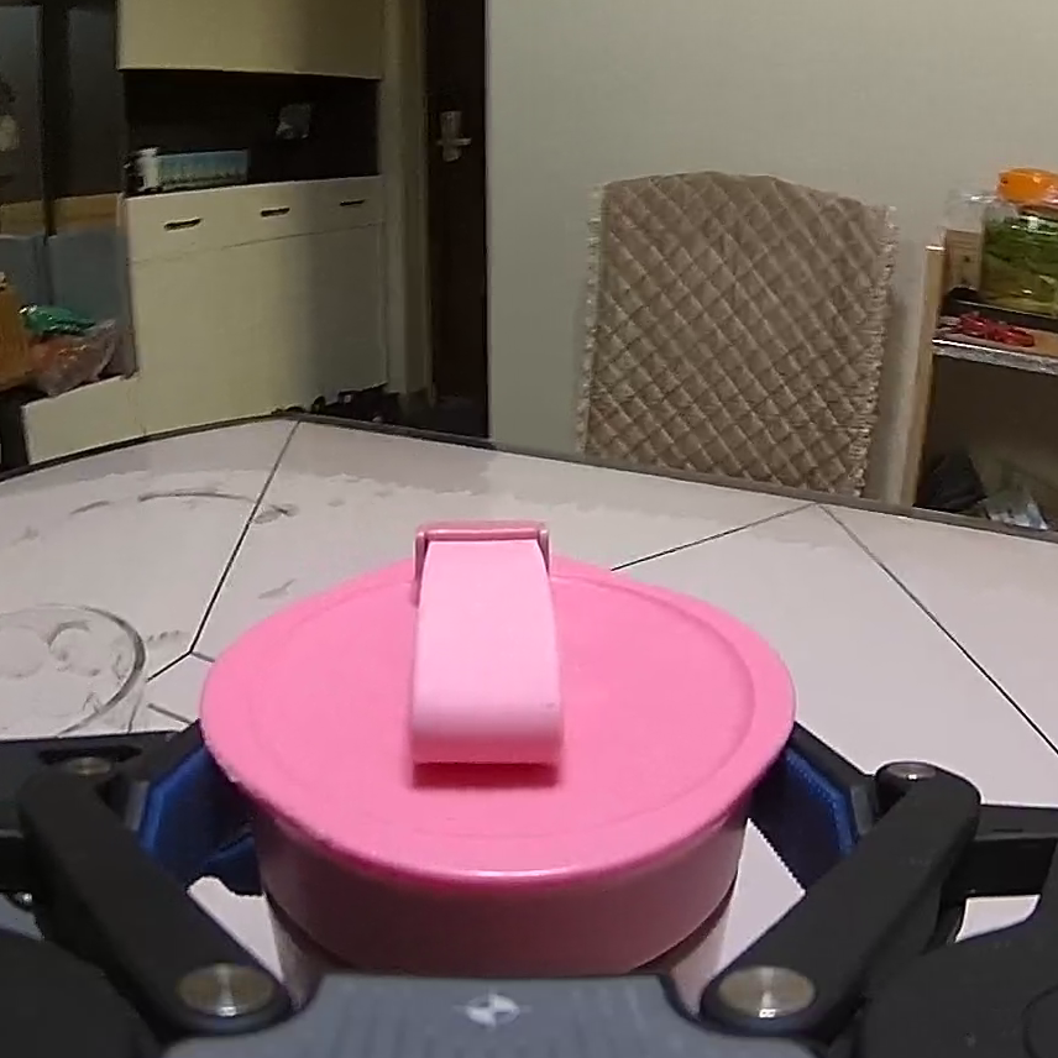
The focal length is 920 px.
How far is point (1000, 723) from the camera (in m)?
0.344
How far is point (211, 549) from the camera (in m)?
0.519
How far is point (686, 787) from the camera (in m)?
0.101
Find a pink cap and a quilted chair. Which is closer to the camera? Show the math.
Pink cap: pixel (499, 724), depth: about 10.3 cm
Quilted chair: pixel (734, 329), depth: about 118.5 cm
Depths: 10.3 < 118.5
Closer: pink cap
